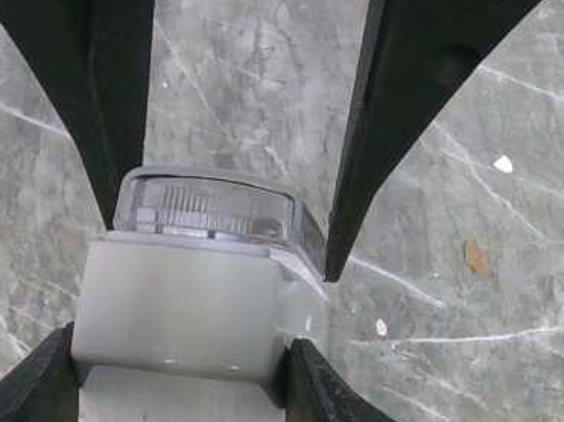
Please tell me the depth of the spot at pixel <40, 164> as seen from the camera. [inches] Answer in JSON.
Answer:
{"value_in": 13.4}
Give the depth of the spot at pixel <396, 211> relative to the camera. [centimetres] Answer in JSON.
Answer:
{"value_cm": 33.8}
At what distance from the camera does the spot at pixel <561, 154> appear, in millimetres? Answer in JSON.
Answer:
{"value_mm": 351}
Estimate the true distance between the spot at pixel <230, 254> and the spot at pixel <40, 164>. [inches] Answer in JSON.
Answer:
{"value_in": 9.8}
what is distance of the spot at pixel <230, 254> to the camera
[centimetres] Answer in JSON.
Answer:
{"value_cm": 12.5}
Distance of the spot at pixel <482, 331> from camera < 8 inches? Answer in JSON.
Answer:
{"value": false}
